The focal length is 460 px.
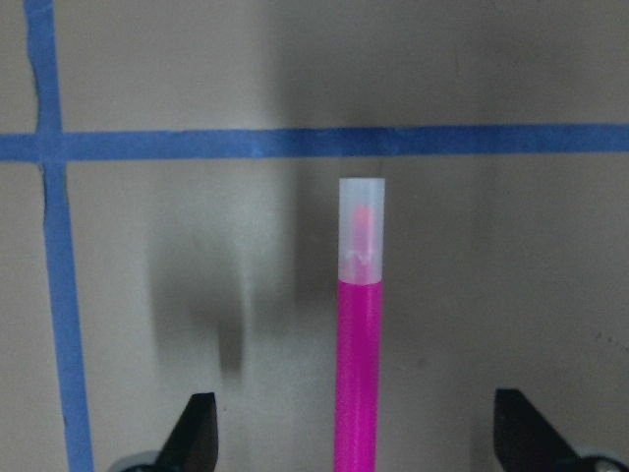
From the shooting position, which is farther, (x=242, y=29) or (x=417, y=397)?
(x=417, y=397)

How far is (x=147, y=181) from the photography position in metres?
0.163

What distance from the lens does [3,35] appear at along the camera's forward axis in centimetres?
15.3

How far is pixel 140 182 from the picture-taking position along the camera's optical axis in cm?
16.3

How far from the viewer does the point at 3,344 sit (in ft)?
0.574

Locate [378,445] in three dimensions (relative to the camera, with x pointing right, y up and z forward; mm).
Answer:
(22, -83, 180)

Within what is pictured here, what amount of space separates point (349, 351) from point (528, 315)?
6.8 cm

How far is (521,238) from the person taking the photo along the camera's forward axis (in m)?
0.166

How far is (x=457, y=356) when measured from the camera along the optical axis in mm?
174

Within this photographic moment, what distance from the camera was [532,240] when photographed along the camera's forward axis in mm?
166

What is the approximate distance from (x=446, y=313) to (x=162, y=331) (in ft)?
0.352

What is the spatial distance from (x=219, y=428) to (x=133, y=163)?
0.107 metres

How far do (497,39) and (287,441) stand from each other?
0.167 meters

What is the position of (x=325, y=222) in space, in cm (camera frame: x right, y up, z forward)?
(0.1, 0.4, 16.6)

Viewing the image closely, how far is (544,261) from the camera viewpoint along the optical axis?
167 mm

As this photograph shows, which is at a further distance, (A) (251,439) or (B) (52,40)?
(A) (251,439)

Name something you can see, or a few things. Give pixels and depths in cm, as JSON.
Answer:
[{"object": "pen", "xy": [358, 374], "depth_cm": 17.1}]
